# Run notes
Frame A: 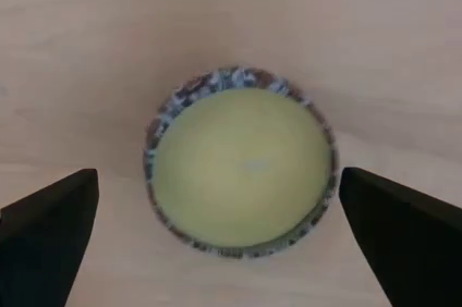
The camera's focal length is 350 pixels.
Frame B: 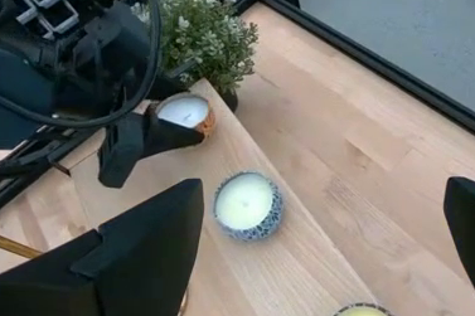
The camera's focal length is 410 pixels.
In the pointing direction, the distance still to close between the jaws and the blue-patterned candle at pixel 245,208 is 22 cm.
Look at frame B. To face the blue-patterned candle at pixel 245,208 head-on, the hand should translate 5 cm left and 14 cm down.
